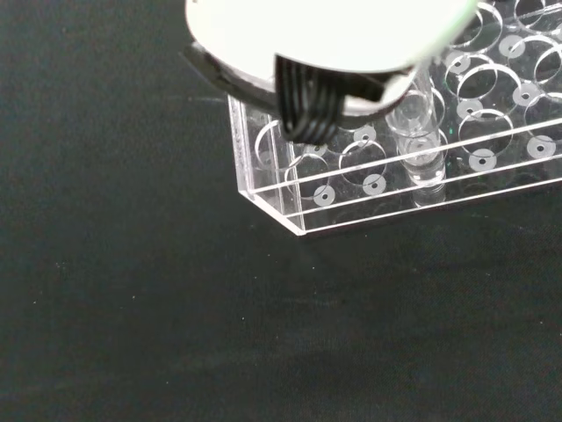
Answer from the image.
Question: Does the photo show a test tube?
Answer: Yes

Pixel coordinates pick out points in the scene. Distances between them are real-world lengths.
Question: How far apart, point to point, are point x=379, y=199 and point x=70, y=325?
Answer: 17.5 cm

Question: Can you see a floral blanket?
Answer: No

